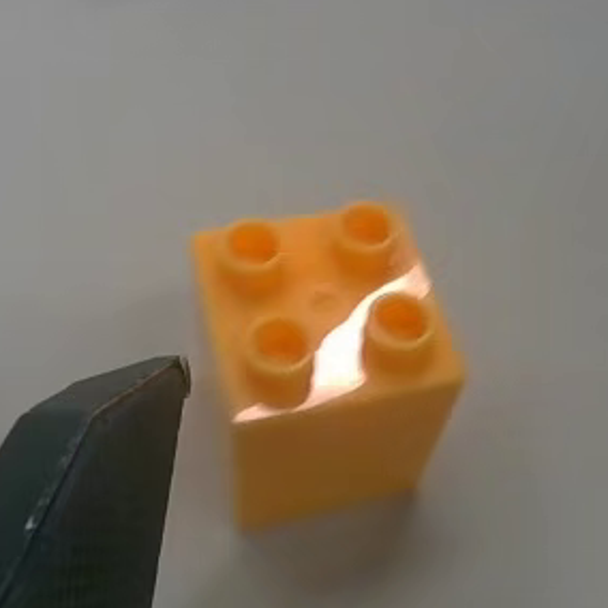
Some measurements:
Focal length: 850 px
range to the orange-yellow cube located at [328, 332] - 10.3 cm
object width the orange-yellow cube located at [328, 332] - 2.8 cm
